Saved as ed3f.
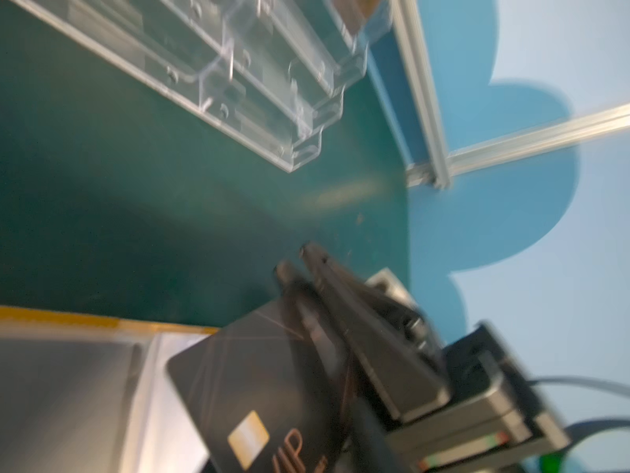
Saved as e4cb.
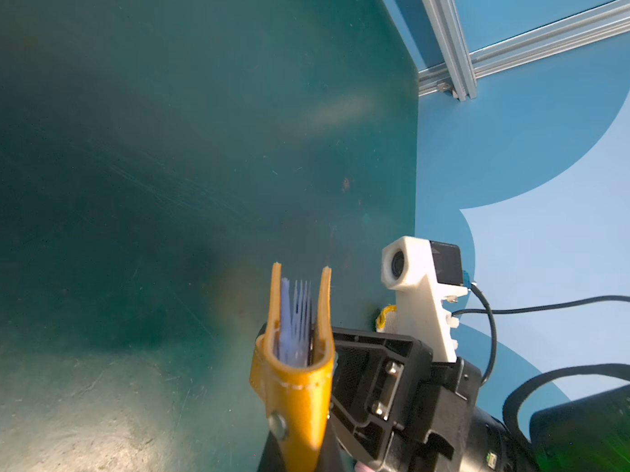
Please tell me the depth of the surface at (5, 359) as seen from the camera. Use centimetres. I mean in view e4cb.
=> About 12.1 cm.
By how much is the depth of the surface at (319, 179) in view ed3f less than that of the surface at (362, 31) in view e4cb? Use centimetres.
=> 15.3 cm.
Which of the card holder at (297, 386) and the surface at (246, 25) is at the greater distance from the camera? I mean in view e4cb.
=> The surface at (246, 25).
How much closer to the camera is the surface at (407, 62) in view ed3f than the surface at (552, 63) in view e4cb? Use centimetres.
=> 14.5 cm.
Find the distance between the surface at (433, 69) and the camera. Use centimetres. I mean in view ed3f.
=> About 53.3 cm.
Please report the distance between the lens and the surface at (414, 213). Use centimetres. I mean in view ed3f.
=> About 72.3 cm.
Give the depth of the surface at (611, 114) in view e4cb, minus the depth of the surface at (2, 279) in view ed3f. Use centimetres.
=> 46.9 cm.
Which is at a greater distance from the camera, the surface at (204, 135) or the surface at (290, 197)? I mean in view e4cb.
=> The surface at (290, 197).
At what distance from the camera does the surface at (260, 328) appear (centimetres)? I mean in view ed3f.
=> About 9.7 cm.
